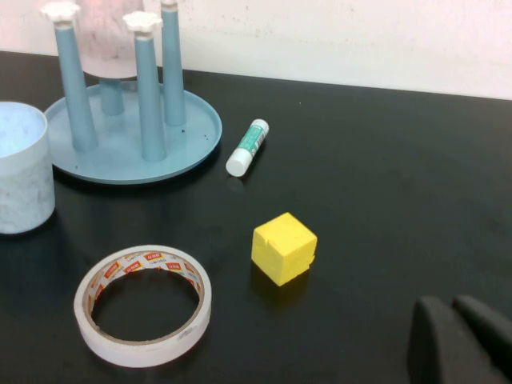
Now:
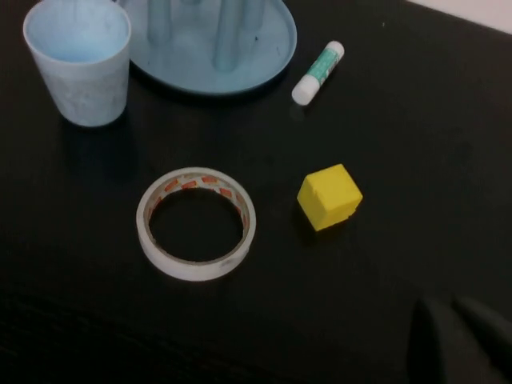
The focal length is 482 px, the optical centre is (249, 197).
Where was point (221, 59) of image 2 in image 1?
[149, 150]
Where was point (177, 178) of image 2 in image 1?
[117, 261]
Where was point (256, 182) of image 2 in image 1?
[205, 252]
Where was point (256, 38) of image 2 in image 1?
[183, 131]
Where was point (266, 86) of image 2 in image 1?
[200, 167]
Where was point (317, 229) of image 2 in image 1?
[279, 284]
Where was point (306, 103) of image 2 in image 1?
[242, 173]
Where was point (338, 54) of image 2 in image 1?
[264, 129]
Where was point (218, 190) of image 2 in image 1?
[166, 266]
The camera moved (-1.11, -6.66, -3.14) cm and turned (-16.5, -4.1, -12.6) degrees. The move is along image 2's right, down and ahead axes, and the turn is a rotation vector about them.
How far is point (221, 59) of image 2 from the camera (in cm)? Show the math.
In image 1: (149, 150)
Lens distortion: small
With the camera's turn undone = (149, 150) rotated by (16.5, 4.1, 12.6) degrees = (207, -15)
Parallax in y = -15 - 59 = -74 px
Pixels from centre = -15 - 197 = -212 px
Depth = (focal length · move down - pixels from centre · move ahead) / parallax = (482 · (-6.66) - (-212) · (-3.14)) / (-74) = (-3210.12 - 665.68) / (-74) = -3875.8 / (-74) = 52.4 cm
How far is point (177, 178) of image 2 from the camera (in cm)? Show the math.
In image 1: (117, 261)
Lens distortion: small
With the camera's turn undone = (117, 261) rotated by (16.5, 4.1, 12.6) degrees = (157, 96)
Parallax in y = 96 - 178 = -82 px
Pixels from centre = 96 - 197 = -101 px
Depth = (focal length · move down - pixels from centre · move ahead) / parallax = (482 · (-6.66) - (-101) · (-3.14)) / (-82) = (-3210.12 - 317.14) / (-82) = -3527.26 / (-82) = 43.0 cm
